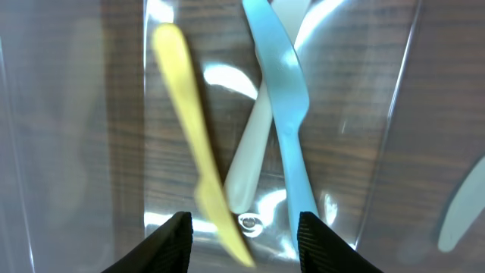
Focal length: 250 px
[request] Give the lateral move that would center the gripper on the yellow knife at pixel (170, 48). I need it in mm.
[reply] The left/right gap between the gripper fingers and the yellow knife at pixel (170, 48) measures 41 mm left.
[request] Give the lateral move that would center the gripper on the pale blue knife at pixel (283, 76). I need it in mm.
[reply] The left/right gap between the gripper fingers and the pale blue knife at pixel (283, 76) measures 22 mm right.
[request] In the picture from the camera on the wrist, what's the up/down difference between the yellow knife at pixel (170, 48) and the gripper's direction line? I need it in mm.
[reply] In the wrist camera image, the vertical offset of the yellow knife at pixel (170, 48) from the gripper's pointing line is 57 mm up.
